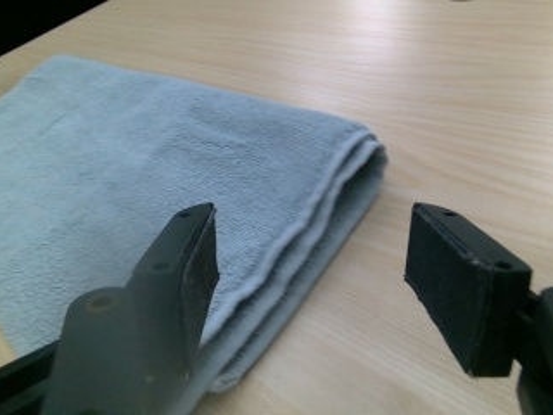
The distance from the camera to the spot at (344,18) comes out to 38 cm.
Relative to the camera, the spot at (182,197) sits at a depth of 22 cm.
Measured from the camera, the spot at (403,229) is 19 cm away.
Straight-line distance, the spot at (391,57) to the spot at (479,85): 8 cm.
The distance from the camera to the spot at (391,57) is 31 cm.
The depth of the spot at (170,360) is 7 cm.
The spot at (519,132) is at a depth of 22 cm.
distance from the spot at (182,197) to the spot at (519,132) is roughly 20 cm
